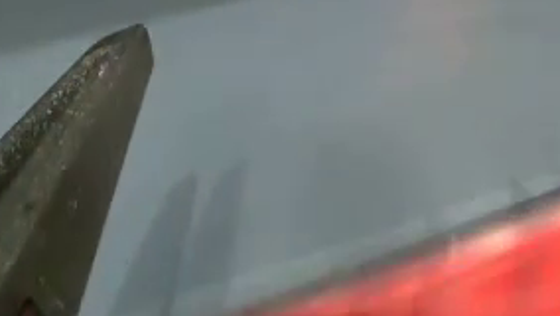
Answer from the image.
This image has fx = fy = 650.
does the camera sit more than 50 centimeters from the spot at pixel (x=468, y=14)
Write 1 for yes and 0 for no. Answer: 0
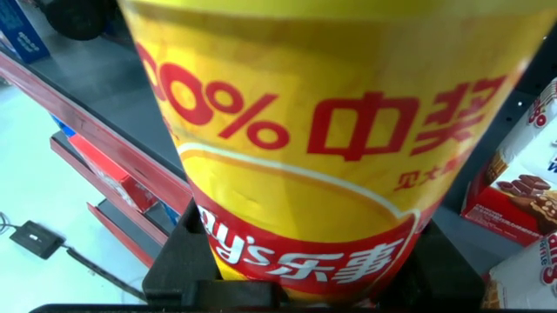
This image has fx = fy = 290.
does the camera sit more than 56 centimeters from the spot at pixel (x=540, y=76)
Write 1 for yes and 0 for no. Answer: 0
